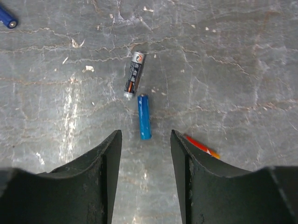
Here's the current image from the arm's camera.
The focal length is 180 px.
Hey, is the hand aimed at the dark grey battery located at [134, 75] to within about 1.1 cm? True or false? False
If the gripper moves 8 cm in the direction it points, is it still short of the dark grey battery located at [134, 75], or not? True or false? False
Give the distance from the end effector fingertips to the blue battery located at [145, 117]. Around 2.8 cm
